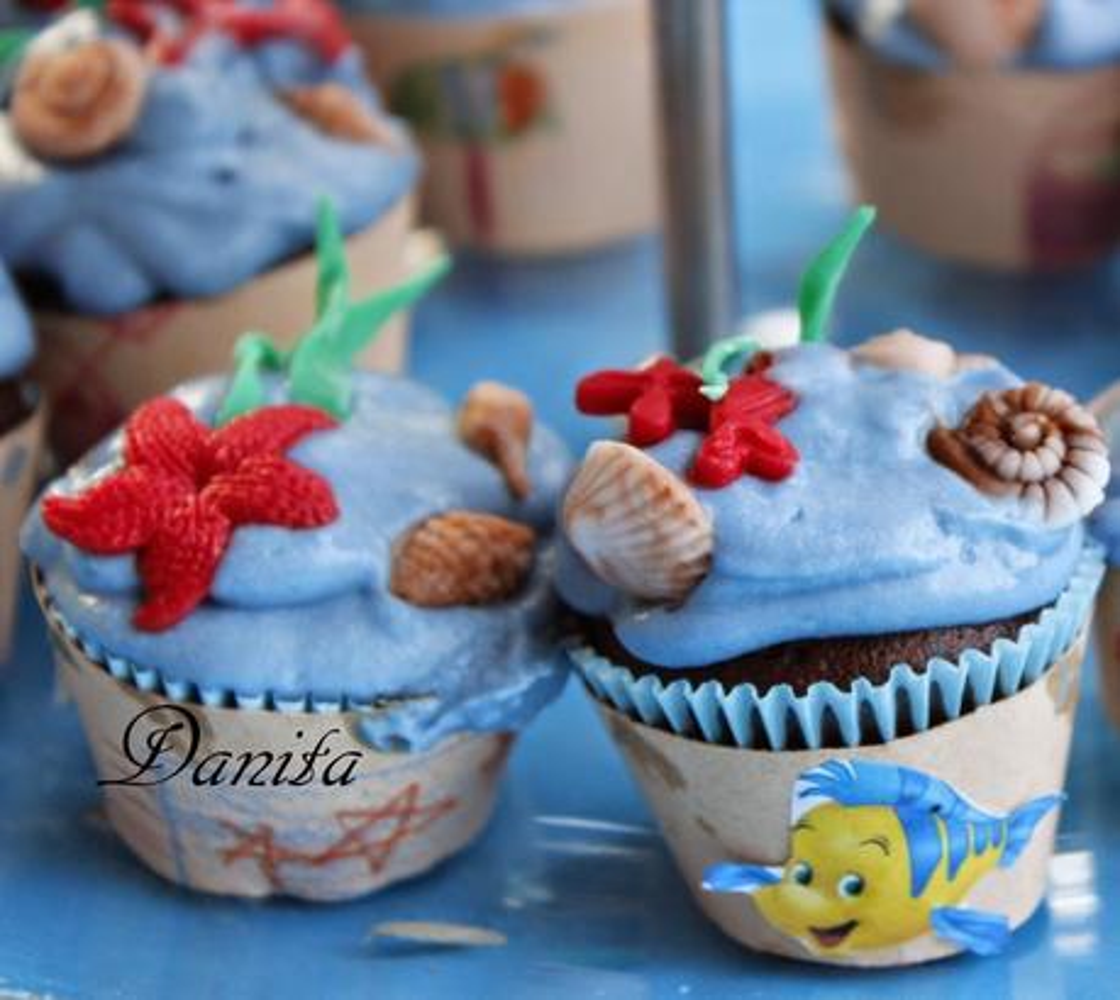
Width-wise, the blue frosting at x=345, y=584 comes in at 67 millimetres.
Edge to edge, the cupcake at x=843, y=632 spans 67 millimetres.
From one end to the other, the blue striped cupcake liner at x=862, y=698 is roughly 61 millimetres.
The blue striped cupcake liner at x=862, y=698 appears at a camera distance of 423 millimetres.
